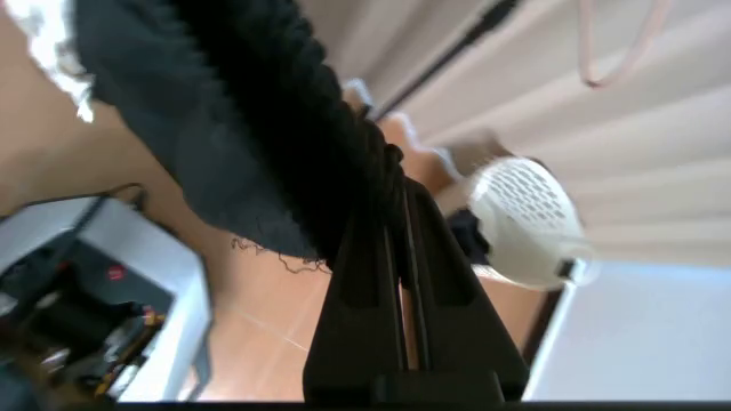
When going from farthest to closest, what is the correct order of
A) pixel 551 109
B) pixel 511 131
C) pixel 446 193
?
pixel 446 193 > pixel 511 131 > pixel 551 109

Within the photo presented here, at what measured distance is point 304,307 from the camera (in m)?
1.181

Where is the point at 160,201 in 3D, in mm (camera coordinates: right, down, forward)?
(-596, -9, 1075)

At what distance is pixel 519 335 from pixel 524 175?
652mm

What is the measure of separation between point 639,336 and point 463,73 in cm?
94.8

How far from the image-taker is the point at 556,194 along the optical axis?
1.185 metres

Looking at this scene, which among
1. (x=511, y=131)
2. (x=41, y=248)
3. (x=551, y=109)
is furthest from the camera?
(x=511, y=131)

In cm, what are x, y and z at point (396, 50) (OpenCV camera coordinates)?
(8.8, -42.3, 102.1)

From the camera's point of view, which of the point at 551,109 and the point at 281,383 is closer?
the point at 551,109

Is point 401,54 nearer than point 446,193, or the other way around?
point 401,54

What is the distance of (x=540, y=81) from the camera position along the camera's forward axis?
31.65 inches

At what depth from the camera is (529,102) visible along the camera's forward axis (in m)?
0.892

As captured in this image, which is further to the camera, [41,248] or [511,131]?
[511,131]

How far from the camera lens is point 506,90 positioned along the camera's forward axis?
0.896 meters

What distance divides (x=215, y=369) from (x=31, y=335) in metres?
0.453

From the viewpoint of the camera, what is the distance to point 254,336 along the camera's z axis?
3.676ft

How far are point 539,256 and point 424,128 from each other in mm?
580

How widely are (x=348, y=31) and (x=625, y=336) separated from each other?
122.8 centimetres

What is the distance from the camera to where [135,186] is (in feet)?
3.475

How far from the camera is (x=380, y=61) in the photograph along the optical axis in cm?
111.7

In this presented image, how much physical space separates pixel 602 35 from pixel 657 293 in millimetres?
888

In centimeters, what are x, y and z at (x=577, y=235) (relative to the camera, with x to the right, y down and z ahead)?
(66.4, 9.8, 115.5)

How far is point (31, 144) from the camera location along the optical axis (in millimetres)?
982
